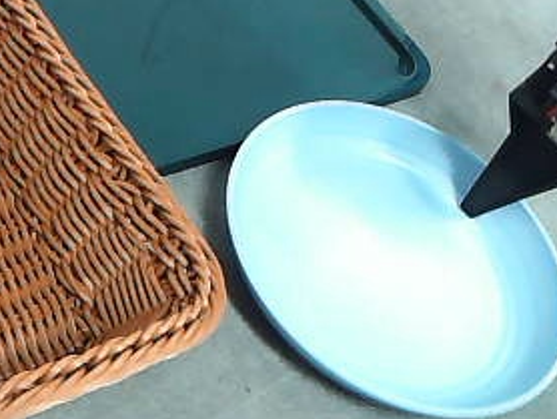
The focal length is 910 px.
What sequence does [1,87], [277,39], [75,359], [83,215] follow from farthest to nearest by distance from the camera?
1. [277,39]
2. [1,87]
3. [83,215]
4. [75,359]

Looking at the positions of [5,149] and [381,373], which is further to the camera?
[381,373]

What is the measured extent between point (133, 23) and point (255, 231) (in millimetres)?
151

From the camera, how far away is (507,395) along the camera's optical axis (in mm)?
448

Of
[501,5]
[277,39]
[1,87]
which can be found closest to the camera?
[1,87]

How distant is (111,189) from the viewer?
0.386 metres

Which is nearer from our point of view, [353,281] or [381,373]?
[381,373]

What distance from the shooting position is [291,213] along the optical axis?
49.3 cm

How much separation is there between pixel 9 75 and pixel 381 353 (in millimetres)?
223

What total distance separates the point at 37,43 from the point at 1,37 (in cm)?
2.2

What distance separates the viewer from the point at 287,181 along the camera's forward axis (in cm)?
50.6

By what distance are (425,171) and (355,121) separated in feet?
0.185

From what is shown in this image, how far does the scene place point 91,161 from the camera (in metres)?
0.392

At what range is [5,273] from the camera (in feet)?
1.269

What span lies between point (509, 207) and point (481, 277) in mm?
49

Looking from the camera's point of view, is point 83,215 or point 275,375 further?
point 275,375

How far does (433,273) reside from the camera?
509 mm

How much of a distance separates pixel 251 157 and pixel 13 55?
0.132 metres

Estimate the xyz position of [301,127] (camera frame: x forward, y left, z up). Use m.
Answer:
(0.511, -0.013, 0.045)

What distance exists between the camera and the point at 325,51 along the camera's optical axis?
594 mm

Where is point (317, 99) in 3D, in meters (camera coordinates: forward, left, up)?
(0.560, -0.023, 0.066)

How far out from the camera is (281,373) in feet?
1.394

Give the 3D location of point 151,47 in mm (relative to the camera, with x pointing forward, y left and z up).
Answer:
(527, 73, 92)
